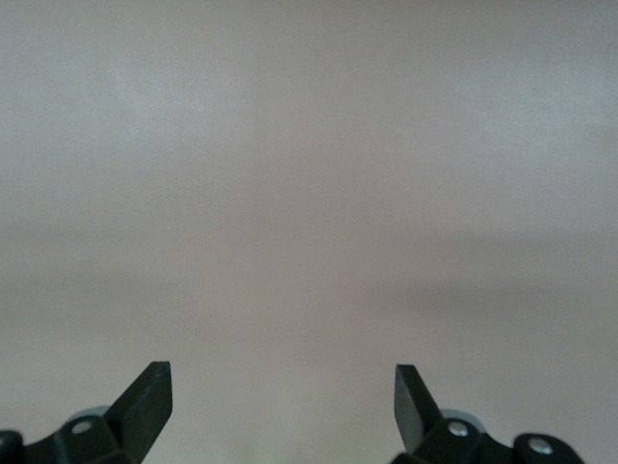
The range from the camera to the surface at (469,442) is 98 millimetres.
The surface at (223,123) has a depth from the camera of 539 millimetres.
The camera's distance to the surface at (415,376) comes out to 133 millimetres.
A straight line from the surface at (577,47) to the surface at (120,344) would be 801 millimetres long.
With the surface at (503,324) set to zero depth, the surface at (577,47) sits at -90 millimetres.
